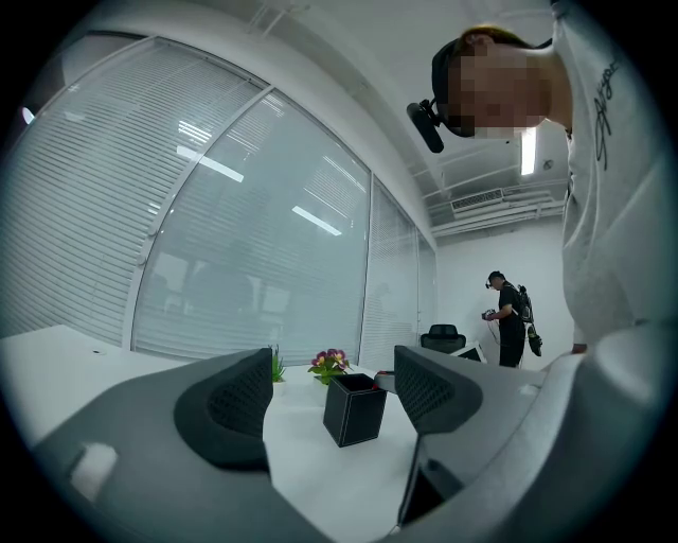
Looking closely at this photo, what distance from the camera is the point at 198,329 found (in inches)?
16.26

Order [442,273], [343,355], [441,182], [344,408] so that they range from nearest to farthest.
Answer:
[344,408] → [343,355] → [441,182] → [442,273]

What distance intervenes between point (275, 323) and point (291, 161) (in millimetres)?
829

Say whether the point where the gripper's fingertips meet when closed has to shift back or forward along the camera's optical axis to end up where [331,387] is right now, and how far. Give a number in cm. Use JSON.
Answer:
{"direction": "forward", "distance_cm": 16.4}

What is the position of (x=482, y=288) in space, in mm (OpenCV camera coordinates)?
(2506, 336, 2216)

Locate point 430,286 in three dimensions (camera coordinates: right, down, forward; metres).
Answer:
(1.448, 0.270, 2.302)

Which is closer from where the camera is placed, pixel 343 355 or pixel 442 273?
pixel 343 355

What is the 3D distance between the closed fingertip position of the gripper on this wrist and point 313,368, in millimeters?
342

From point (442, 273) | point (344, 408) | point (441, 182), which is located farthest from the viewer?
point (442, 273)

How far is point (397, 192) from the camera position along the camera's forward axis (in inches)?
69.09

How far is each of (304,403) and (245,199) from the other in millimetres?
738

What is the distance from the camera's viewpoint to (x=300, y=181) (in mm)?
787

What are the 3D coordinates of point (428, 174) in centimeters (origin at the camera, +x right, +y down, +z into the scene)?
(158.4, -168.0, 235.2)

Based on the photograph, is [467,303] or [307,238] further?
[467,303]

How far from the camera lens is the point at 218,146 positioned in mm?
485

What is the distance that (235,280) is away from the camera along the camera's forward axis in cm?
52.8

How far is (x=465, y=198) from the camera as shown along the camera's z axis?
2.121m

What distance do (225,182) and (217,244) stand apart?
0.849 ft

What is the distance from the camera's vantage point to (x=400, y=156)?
7.179 feet

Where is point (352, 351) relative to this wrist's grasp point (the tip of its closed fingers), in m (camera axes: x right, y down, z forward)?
(0.076, 0.448, 0.802)

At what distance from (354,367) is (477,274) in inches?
115.59

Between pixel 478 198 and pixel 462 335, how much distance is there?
2171 mm

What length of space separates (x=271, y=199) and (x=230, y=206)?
190mm

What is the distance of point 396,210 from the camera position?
169.7cm

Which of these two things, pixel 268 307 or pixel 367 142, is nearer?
pixel 268 307

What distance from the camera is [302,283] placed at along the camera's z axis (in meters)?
0.735

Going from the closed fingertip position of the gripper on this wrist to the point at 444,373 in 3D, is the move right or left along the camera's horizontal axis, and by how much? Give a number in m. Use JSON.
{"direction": "right", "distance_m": 0.040}
